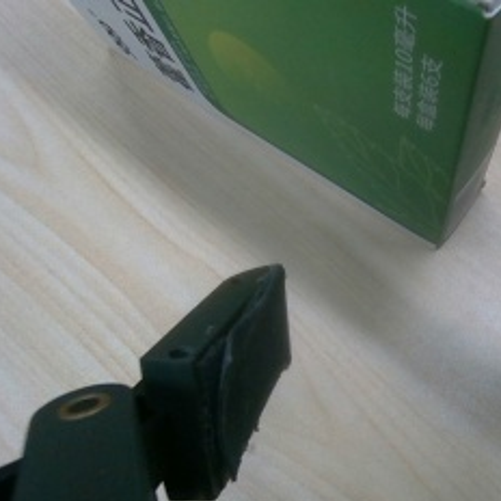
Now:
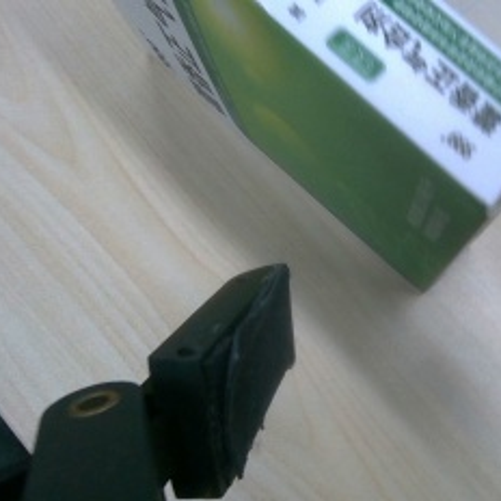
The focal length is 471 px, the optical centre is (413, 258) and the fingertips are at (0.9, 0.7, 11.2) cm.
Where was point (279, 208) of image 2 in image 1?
[263, 181]
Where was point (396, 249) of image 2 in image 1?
[397, 202]
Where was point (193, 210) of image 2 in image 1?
[169, 196]
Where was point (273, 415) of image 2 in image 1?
[282, 408]
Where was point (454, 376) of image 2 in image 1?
[489, 337]
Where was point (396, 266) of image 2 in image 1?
[401, 221]
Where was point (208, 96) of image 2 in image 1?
[172, 70]
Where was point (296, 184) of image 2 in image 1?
[280, 153]
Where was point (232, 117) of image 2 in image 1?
[199, 88]
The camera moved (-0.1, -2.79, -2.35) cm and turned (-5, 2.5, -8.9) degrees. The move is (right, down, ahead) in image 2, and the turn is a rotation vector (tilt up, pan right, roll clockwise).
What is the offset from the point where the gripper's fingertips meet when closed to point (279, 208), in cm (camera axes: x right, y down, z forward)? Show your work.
Same point in image 1: (263, 181)
Lens distortion: small
Without the rotation = (263, 181) rotated by (5, -2.5, 8.9) degrees = (254, 112)
Shift in y = 112 − 208 = -96 px
Pixels from centre = 112 − 258 = -146 px
Depth = (focal length × move down − pixels from centre × move ahead) ÷ shift = (471 × (-2.79) − (-146) × (-2.35)) ÷ (-96) = (-1314.09 − 343.1) ÷ (-96) = -1657.19 ÷ (-96) = 17.3 cm
Right of the camera = (x − centre x) × depth ÷ focal length = (279 − 413) × 17.3 ÷ 471 = -4.9 cm
Down from the camera = (y − centre y) × depth ÷ focal length = (208 − 258) × 17.3 ÷ 471 = -1.8 cm
From the fingertips = (right, down, depth) − fingertips = (-4.9, -1.8, 17.3) − (0.9, 0.7, 11.2) = (-5.8, -2.5, 6.1) cm
Between the fingers? no
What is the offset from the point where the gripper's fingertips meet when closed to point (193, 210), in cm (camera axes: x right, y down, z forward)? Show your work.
Same point in image 1: (169, 196)
Lens distortion: small
Without the rotation = (169, 196) rotated by (5, -2.5, 8.9) degrees = (154, 111)
Shift in y = 111 − 210 = -99 px
Pixels from centre = 111 − 258 = -147 px
Depth = (focal length × move down − pixels from centre × move ahead) ÷ shift = (471 × (-2.79) − (-147) × (-2.35)) ÷ (-99) = (-1314.09 − 345.45) ÷ (-99) = -1659.54 ÷ (-99) = 16.8 cm
Right of the camera = (x − centre x) × depth ÷ focal length = (193 − 413) × 16.8 ÷ 471 = -7.8 cm
Down from the camera = (y − centre y) × depth ÷ focal length = (210 − 258) × 16.8 ÷ 471 = -1.7 cm
From the fingertips = (right, down, depth) − fingertips = (-7.8, -1.7, 16.8) − (0.9, 0.7, 11.2) = (-8.7, -2.4, 5.6) cm
Between the fingers? no
